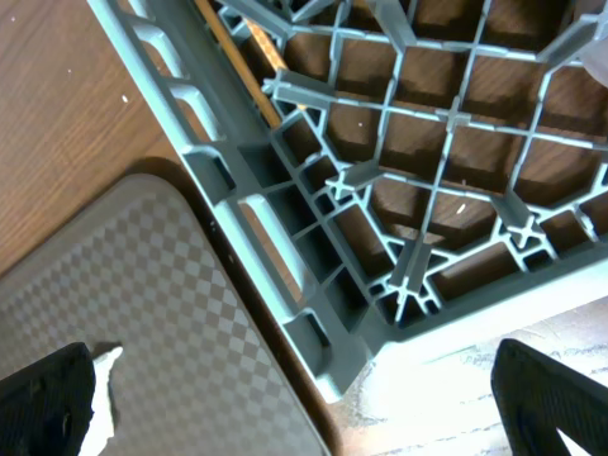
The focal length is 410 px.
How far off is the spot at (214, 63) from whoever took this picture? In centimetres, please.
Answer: 25 cm
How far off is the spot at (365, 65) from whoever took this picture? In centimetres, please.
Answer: 25 cm
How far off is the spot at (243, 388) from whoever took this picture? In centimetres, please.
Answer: 34 cm
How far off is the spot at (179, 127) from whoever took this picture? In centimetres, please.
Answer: 19 cm
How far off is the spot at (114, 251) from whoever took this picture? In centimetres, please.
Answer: 35 cm
